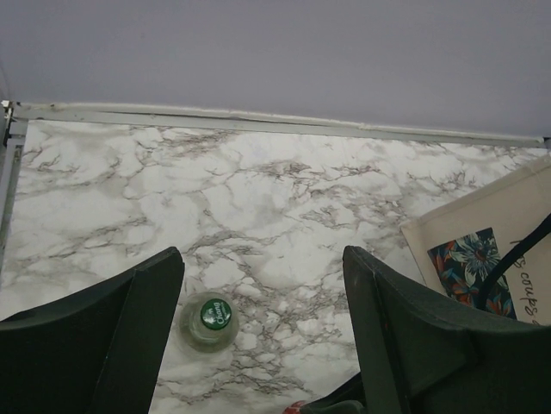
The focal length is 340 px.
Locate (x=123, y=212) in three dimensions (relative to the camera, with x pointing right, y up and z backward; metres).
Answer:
(-0.219, -0.001, -0.474)

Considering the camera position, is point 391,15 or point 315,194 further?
point 315,194

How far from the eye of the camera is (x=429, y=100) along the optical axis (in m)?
0.658

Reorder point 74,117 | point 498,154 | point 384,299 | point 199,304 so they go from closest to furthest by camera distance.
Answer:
point 384,299 → point 199,304 → point 74,117 → point 498,154

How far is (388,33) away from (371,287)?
0.511 metres

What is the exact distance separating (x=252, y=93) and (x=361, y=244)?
0.313 meters

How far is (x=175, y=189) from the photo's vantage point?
51.2cm

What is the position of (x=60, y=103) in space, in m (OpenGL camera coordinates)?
(-0.341, 0.169, -0.523)

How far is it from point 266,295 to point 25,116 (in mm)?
448

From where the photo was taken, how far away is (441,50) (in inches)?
21.58

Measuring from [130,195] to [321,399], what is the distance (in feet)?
1.206

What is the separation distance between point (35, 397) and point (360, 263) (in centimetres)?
9.6

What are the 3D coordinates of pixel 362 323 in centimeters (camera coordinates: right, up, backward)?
(2.9, -3.9, -11.9)

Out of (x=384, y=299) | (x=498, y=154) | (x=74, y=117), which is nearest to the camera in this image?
(x=384, y=299)

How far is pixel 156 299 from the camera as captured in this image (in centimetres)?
11.5

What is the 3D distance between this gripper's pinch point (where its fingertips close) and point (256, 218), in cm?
38.1

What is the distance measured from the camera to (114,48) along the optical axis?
460 mm

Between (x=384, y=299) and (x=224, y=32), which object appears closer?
(x=384, y=299)

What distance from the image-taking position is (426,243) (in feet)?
1.863

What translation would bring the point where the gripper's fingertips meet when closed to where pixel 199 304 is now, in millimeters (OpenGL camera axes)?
(-65, -65, -157)

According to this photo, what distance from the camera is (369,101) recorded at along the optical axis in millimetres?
635

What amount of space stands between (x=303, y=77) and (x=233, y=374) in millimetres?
460

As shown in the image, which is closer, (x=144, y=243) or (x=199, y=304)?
(x=199, y=304)

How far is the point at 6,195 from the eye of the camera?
0.448m

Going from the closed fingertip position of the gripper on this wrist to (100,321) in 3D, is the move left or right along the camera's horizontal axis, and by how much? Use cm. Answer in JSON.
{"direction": "left", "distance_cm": 3.5}

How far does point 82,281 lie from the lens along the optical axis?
423 mm

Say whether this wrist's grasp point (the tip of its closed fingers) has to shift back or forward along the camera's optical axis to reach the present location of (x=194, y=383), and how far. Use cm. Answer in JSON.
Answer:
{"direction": "forward", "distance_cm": 26.3}
